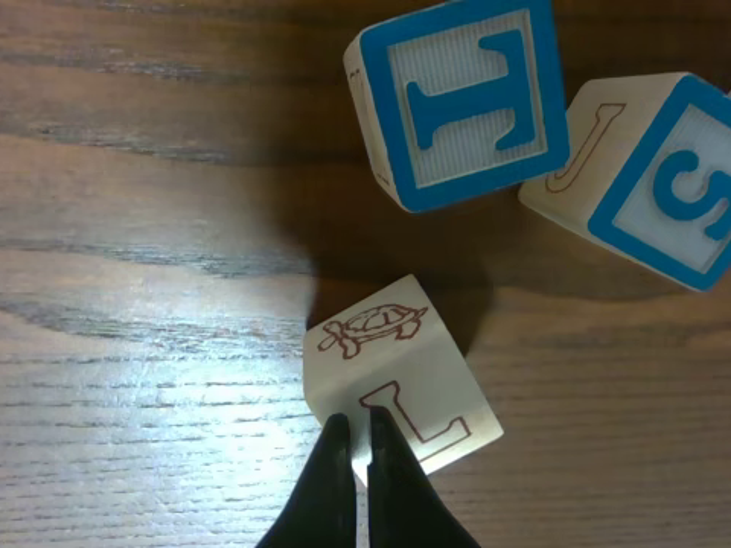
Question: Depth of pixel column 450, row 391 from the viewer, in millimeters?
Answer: 97

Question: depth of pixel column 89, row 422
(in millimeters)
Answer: 123

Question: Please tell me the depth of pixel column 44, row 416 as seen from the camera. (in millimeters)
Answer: 121

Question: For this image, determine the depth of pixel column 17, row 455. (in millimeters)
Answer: 123

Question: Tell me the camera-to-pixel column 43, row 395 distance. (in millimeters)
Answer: 119

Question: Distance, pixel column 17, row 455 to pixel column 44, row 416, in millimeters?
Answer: 15

